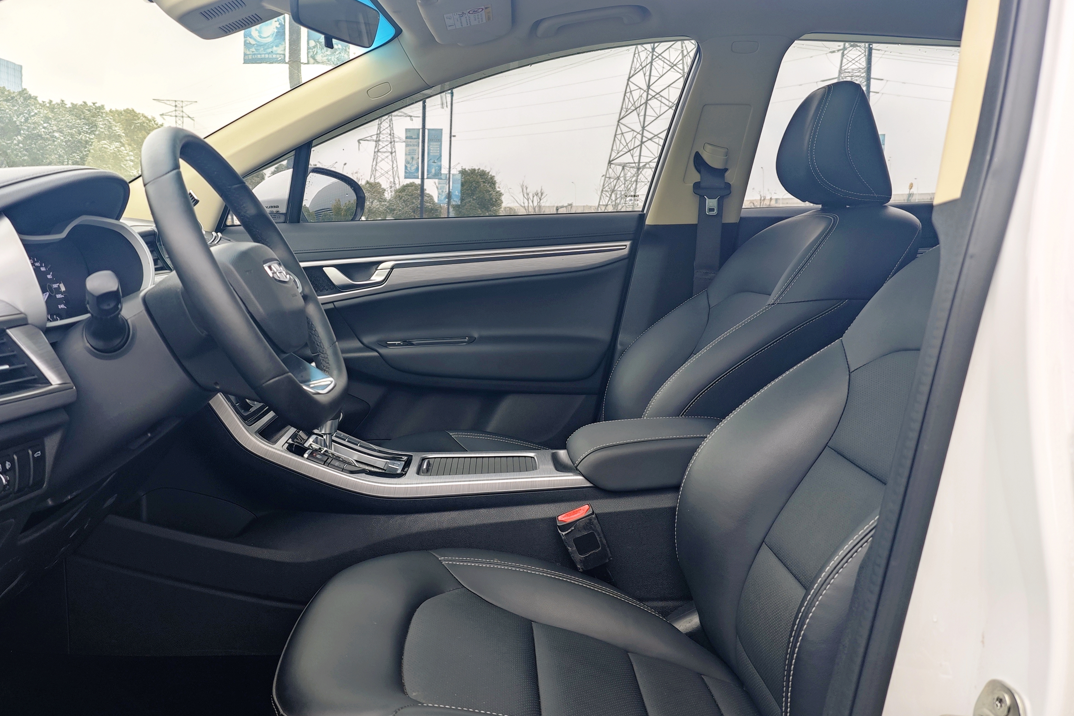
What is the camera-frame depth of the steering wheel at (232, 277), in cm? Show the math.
Edge pixels: (158, 128), (323, 427)
Physical size across the view ≈ 37.2 cm
Size in the image = √((323 - 158)² + (427 - 128)²) = 342 px
Focal length ≈ 930 px
Depth = focal length × physical size / size in the image = 930 × 37.2 / 342 = 101.2 cm
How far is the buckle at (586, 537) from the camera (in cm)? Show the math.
Edge pixels: (575, 508), (605, 578)
Physical size across the view ≈ 10.5 cm
Size in the image = √((605 - 575)² + (578 - 508)²) = 76 px
Depth = focal length × physical size / size in the image = 930 × 10.5 / 76 = 128.5 cm
